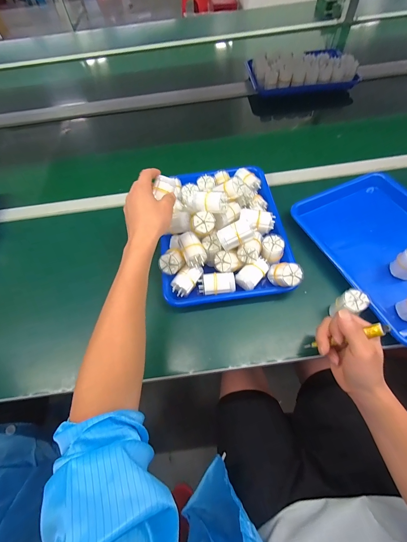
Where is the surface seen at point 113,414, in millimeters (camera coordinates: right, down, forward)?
(-95, 151, 266)

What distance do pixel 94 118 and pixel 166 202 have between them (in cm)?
73.6

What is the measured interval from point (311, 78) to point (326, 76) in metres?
0.049

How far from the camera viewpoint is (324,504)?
1.256 ft

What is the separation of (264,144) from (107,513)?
1.069 meters

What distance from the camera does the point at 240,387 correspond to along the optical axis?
607 millimetres

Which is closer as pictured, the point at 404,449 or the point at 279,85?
the point at 404,449

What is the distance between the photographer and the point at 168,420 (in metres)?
1.051

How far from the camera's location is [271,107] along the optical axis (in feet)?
2.811

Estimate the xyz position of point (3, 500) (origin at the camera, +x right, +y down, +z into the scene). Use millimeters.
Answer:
(-418, 480, 530)

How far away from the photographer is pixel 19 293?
66.6 centimetres

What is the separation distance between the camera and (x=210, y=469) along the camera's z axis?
509 millimetres

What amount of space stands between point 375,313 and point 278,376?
0.749m

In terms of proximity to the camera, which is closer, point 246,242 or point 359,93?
point 246,242

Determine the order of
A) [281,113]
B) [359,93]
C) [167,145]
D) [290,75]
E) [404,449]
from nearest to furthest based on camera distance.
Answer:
[404,449] → [290,75] → [281,113] → [167,145] → [359,93]

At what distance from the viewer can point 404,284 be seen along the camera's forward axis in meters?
0.466

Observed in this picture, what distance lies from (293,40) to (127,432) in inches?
79.55

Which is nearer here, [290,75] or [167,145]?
[290,75]

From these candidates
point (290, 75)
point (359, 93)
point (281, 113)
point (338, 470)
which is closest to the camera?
point (338, 470)

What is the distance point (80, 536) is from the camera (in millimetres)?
185

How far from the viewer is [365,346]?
1.088 ft

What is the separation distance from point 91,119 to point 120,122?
3.95 inches

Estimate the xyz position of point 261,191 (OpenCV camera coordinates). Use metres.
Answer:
(0.132, -0.180, 0.578)
